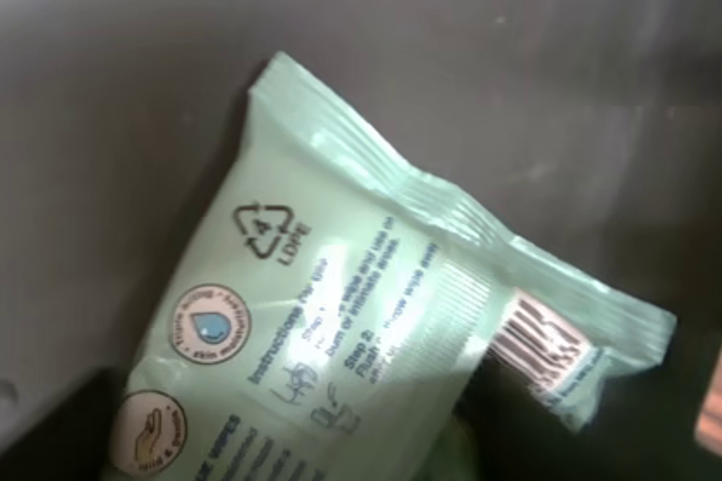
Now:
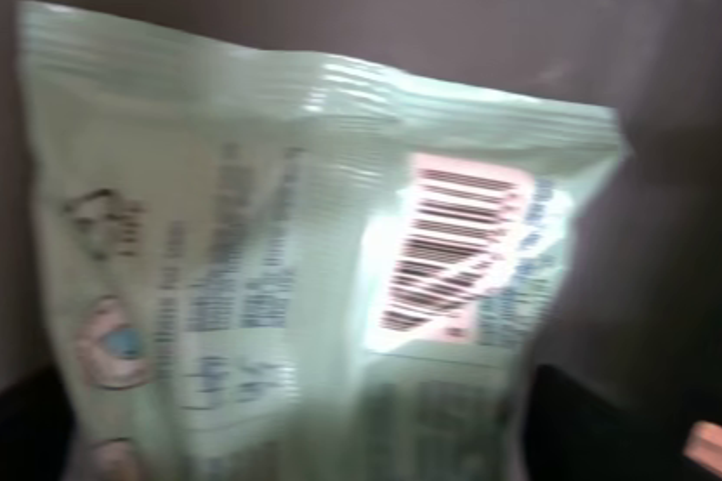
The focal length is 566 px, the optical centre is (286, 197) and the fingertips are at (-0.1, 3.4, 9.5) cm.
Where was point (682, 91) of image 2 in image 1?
[658, 191]
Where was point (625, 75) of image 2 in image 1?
[602, 175]
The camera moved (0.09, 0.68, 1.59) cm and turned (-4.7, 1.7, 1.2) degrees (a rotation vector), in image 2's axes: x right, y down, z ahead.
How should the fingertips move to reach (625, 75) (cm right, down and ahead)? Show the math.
Match in image 1: (602, 175)
Lens distortion: small
Without the rotation = (602, 175) rotated by (4.7, -1.7, -1.2) degrees = (581, 123)
Disparity in y = 123 - 75 = 48 px
Pixels from centre = 123 - 197 = -74 px
Depth = (focal length × move down - pixels from centre × move ahead) / disparity = (566 × 0.68 - (-74) × 1.59) / 48 = (384.88 - (-117.66)) / 48 = 502.54 / 48 = 10.5 cm
Right of the camera = (x - centre x) × depth / focal length = (625 - 286) × 10.5 / 566 = 6.3 cm
Down from the camera = (y - centre y) × depth / focal length = (75 - 197) × 10.5 / 566 = -2.3 cm
From the fingertips = (right, down, depth) - fingertips = (6.3, -2.3, 10.5) - (-0.1, 3.4, 9.5) = (6.4, -5.7, 1.0) cm
Between the fingers? no
